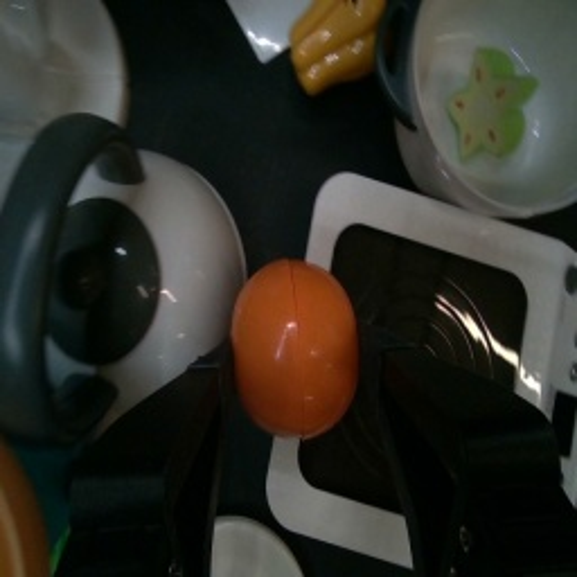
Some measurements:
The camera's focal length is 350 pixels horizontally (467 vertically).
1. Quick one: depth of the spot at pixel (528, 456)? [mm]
approx. 72 millimeters
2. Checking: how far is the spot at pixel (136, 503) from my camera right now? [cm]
approx. 6.9 centimeters
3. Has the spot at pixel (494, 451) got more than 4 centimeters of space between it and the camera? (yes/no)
yes
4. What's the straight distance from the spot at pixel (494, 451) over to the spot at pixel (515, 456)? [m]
approx. 0.004 meters
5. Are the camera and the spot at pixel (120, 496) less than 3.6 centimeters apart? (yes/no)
no
